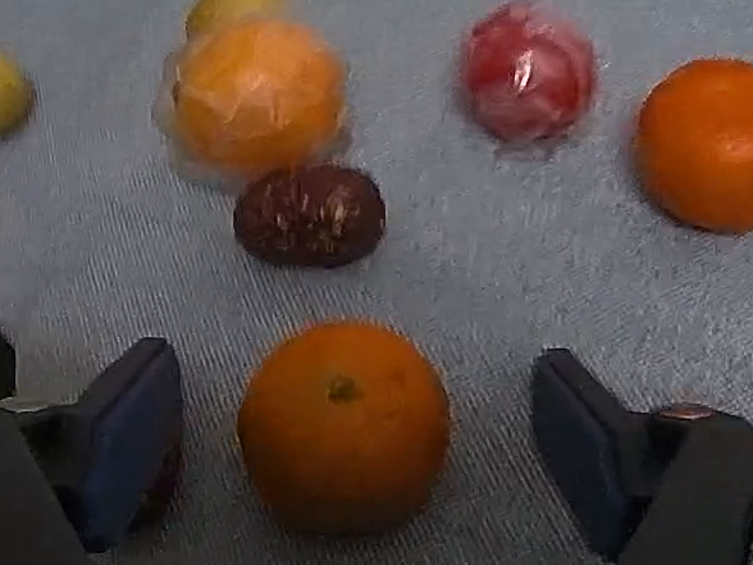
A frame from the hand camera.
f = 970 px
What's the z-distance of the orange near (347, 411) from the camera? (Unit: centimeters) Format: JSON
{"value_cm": 15.5}

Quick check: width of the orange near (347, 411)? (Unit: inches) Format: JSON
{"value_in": 1.4}

